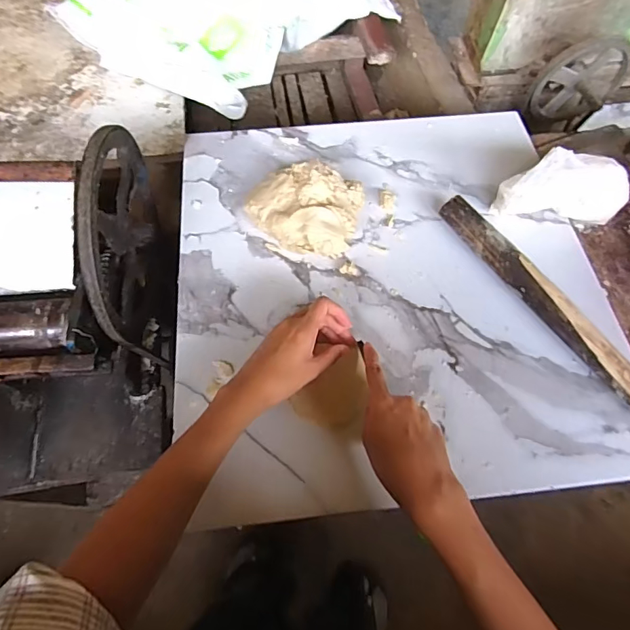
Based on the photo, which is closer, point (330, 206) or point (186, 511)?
point (186, 511)

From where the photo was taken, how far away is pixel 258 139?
0.630 meters

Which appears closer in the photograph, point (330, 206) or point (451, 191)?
point (330, 206)

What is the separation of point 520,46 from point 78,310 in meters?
0.963

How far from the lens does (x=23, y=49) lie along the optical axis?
97.7cm

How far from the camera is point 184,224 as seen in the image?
576 millimetres

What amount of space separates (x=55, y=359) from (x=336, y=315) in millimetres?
300

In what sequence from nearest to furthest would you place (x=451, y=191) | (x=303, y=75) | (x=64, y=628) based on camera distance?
(x=64, y=628) → (x=451, y=191) → (x=303, y=75)

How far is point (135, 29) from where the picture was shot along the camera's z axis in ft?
2.962

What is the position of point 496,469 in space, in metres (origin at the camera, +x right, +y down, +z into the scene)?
(0.172, 0.143, 0.472)

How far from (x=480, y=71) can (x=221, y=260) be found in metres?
0.745

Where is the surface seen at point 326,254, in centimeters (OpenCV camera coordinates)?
(1.3, -7.5, 54.8)

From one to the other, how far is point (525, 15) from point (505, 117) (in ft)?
1.166

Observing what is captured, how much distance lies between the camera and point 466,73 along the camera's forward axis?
950 millimetres

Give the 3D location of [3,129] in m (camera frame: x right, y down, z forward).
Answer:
(-0.634, -0.379, 0.882)

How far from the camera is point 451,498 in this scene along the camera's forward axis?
1.202 ft

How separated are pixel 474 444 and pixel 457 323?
12.8cm

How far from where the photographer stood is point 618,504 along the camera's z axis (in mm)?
1302

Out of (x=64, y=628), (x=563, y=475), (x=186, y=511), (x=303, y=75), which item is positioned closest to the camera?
(x=64, y=628)

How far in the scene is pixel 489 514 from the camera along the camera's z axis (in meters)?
1.343

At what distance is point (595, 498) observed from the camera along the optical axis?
4.331 ft

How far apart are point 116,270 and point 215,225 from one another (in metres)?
0.133

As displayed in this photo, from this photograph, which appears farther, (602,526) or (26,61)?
(602,526)
